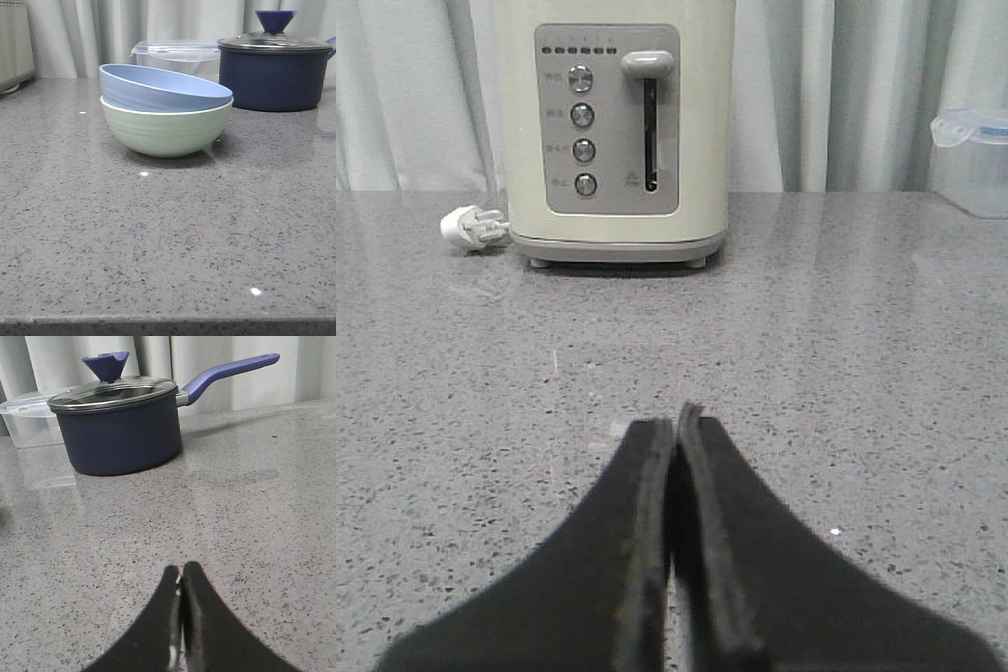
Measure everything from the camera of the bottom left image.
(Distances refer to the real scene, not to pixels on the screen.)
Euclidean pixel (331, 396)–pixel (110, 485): 497 millimeters
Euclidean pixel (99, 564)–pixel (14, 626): 71 millimeters
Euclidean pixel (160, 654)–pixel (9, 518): 346 millimeters
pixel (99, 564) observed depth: 273 millimeters
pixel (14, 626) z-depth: 227 millimeters
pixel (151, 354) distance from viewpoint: 636 millimeters
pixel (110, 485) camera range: 413 millimeters
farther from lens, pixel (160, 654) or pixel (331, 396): Pixel (331, 396)
